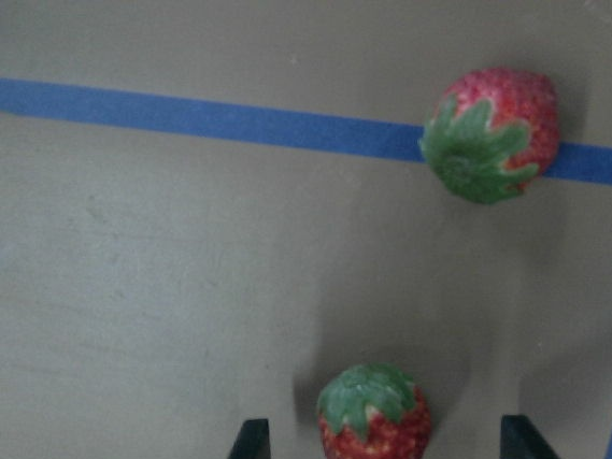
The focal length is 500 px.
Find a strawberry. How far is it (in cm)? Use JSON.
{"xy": [490, 134], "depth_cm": 10.9}
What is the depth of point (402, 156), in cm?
14.0
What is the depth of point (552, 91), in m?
0.12
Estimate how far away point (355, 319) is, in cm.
15.2
